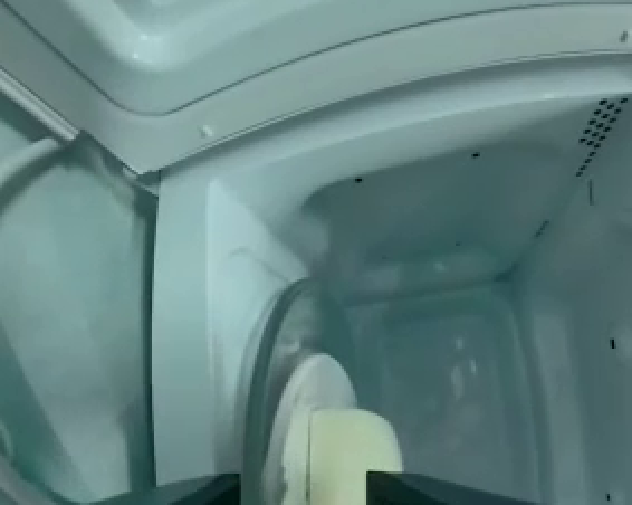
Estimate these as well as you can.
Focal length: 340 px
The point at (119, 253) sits 13 cm from the camera.
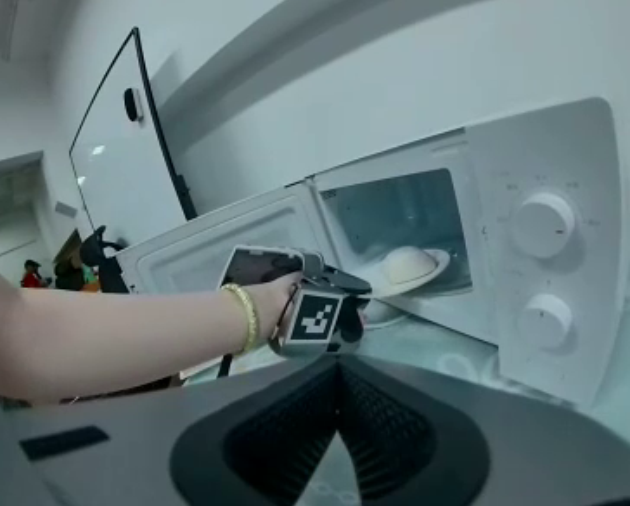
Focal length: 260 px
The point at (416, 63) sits 56 cm from the camera.
